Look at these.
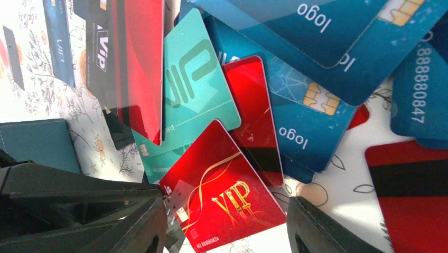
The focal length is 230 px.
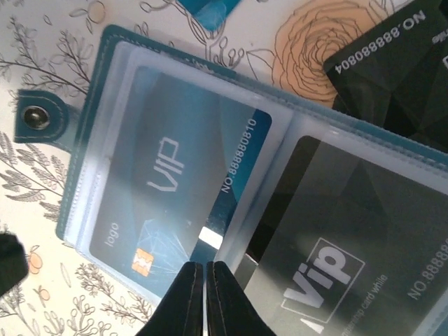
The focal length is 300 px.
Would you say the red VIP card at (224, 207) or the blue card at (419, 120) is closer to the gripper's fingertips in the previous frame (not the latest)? the red VIP card
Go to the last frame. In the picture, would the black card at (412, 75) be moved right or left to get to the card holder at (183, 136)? left
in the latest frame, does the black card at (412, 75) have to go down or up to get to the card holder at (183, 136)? down
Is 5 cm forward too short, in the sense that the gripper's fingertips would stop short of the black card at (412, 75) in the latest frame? no
